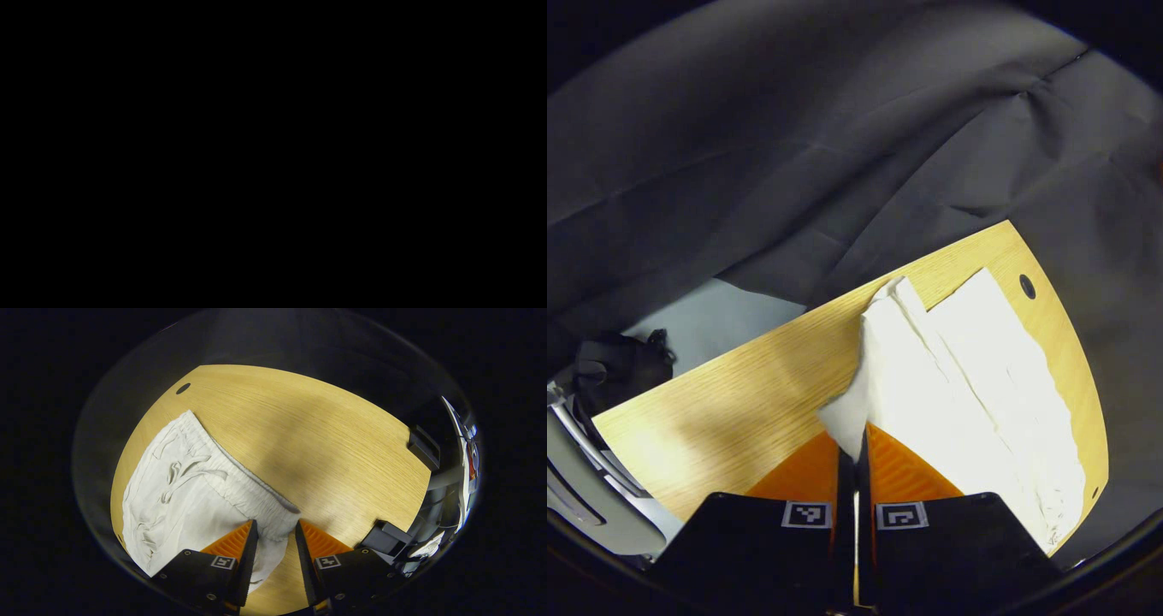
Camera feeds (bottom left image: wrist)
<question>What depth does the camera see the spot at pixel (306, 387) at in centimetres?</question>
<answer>It's about 19.8 cm away.</answer>
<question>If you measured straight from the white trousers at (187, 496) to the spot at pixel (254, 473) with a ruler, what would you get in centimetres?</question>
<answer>The distance is about 9.7 cm.</answer>
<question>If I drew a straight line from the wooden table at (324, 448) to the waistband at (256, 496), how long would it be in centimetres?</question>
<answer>Roughly 10.2 cm in a straight line.</answer>
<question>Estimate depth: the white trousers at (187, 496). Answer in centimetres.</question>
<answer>It's 14.8 cm away.</answer>
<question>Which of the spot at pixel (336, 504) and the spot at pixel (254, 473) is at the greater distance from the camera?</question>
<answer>The spot at pixel (254, 473) lies farther out.</answer>
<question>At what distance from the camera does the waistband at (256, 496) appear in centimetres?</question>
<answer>Around 14.4 cm.</answer>
